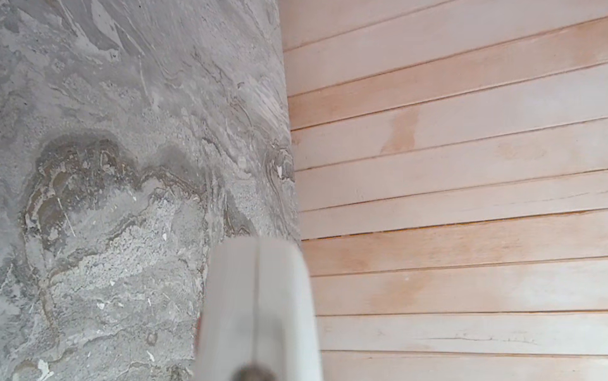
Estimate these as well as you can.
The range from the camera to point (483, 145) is 72 cm.
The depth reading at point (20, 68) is 26 cm.
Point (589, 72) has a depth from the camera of 69 cm.
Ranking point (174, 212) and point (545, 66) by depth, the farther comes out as point (545, 66).
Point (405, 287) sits 76 cm from the camera.
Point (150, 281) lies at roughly 34 cm from the camera.
